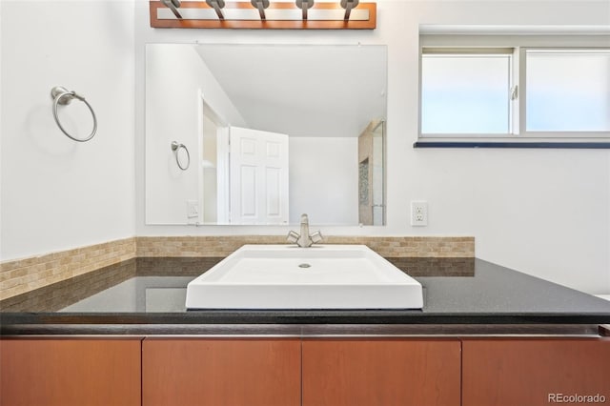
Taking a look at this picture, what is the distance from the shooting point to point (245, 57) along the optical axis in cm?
133

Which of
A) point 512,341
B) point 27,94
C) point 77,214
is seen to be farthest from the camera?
point 77,214

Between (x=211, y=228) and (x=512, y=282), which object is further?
(x=211, y=228)

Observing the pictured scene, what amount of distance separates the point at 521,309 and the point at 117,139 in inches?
56.4

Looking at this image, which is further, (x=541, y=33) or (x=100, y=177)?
(x=541, y=33)

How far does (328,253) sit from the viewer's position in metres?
1.19

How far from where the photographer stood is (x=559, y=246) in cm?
132

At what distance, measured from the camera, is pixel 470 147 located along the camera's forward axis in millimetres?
1312

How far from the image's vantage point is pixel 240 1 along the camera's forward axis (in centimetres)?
131

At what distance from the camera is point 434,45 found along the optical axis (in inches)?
55.0

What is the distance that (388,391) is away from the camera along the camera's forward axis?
0.68 m

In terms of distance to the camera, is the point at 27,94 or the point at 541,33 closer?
the point at 27,94

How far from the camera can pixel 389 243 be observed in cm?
132

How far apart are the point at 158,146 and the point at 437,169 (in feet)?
4.00

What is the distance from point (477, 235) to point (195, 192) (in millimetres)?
1240

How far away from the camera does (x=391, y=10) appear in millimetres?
1308

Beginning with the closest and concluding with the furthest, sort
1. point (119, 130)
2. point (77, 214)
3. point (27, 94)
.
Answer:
point (27, 94) < point (77, 214) < point (119, 130)

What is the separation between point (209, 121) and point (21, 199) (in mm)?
709

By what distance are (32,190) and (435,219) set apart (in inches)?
55.3

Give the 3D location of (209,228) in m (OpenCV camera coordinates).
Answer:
(-0.42, 0.11, 1.34)

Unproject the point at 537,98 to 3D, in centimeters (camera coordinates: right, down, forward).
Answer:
(108, -49, 143)

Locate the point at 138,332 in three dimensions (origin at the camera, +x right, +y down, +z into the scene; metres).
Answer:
(-0.38, 0.30, 0.70)

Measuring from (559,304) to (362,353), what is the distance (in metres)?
0.47
